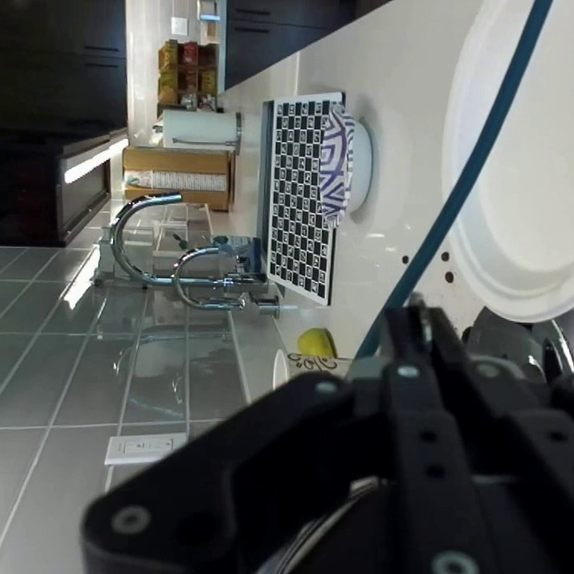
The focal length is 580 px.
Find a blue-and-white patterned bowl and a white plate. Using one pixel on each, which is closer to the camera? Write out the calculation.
Blue-and-white patterned bowl: at (342, 202), depth ~ 73.6 cm
White plate: at (558, 204), depth ~ 34.2 cm
Depths: 34.2 < 73.6
Closer: white plate
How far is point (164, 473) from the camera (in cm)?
9.5
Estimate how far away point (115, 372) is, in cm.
108.9
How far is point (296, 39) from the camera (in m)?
4.233
